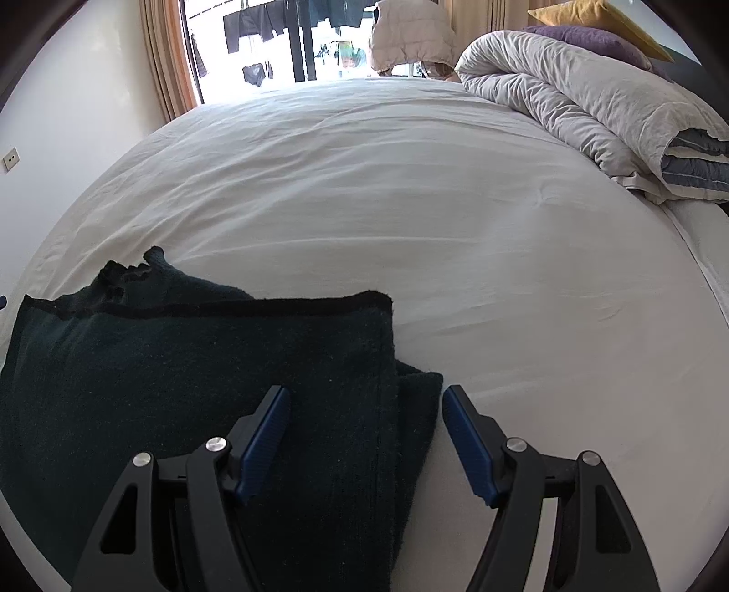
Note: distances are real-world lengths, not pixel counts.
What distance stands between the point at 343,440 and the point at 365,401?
2.0 centimetres

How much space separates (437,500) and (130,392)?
0.17 meters

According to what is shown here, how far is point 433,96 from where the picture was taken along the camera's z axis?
0.57 meters

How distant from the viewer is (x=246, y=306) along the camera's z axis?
0.500 feet

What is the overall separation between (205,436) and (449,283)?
16.9 cm

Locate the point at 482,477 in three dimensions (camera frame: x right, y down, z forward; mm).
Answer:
(33, 46, 65)

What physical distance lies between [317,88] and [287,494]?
3.381ft

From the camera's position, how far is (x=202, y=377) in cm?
12.6

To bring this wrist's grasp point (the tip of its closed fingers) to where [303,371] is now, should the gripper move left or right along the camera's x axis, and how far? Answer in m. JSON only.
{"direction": "left", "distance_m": 0.031}

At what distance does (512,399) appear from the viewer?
0.13 m

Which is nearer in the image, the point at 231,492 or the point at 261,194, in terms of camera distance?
the point at 231,492

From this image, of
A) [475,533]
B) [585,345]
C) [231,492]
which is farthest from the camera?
[585,345]

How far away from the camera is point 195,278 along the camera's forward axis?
0.17 metres

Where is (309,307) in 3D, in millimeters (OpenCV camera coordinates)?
(-30, -4, 150)

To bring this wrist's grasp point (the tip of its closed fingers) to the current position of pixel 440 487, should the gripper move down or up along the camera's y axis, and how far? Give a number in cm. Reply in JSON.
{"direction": "down", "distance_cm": 4.4}

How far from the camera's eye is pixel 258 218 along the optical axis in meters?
0.23

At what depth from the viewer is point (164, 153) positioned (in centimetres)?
42.4

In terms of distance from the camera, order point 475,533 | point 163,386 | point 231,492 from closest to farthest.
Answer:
point 231,492 → point 475,533 → point 163,386

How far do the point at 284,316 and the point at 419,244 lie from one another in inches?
4.43

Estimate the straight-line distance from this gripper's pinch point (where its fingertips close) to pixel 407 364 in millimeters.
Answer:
30

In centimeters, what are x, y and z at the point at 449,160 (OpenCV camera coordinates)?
(10.2, -18.8, 29.3)

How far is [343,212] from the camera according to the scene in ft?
0.74

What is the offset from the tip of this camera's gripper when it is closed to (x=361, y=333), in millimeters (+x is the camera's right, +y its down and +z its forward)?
(-3, -28, 8)

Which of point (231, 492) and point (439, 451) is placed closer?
point (231, 492)

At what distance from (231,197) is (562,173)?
45.6 centimetres

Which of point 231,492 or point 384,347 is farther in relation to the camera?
point 384,347

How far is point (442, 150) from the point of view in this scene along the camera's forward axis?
314 millimetres
